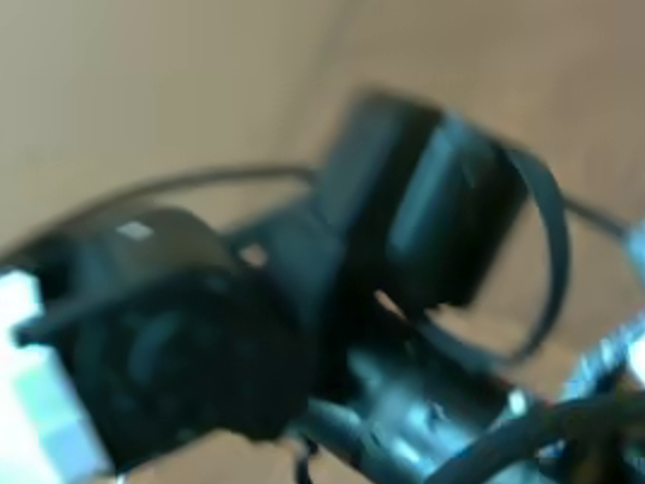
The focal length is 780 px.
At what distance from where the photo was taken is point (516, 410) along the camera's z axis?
0.790 ft

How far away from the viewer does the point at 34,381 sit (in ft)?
0.682

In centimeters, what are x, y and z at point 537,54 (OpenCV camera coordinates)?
(16.5, -14.4, 60.9)

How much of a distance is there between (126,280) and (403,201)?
89 millimetres

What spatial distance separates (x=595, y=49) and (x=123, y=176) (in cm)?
50.4

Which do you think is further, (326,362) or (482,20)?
(482,20)

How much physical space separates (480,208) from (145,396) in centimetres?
11.7

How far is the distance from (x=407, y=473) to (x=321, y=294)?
0.062 m

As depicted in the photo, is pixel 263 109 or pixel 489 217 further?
pixel 263 109

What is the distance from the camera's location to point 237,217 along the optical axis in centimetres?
90.2

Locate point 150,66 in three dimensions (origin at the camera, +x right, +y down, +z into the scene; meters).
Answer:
(-0.184, -0.187, 0.837)

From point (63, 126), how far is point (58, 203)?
0.264 ft

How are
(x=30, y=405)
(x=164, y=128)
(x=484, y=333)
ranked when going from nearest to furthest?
1. (x=30, y=405)
2. (x=484, y=333)
3. (x=164, y=128)

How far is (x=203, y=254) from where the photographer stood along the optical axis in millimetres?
227

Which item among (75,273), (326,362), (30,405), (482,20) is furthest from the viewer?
(482,20)

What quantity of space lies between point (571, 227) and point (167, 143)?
0.496 m

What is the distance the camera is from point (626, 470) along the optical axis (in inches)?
9.00

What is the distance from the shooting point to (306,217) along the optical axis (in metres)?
0.255

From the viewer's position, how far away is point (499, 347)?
51.0cm

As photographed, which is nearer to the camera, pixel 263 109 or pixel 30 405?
pixel 30 405

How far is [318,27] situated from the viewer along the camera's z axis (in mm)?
914

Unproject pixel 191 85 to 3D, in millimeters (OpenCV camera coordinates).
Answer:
(-145, -171, 862)

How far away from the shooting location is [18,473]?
0.709 ft
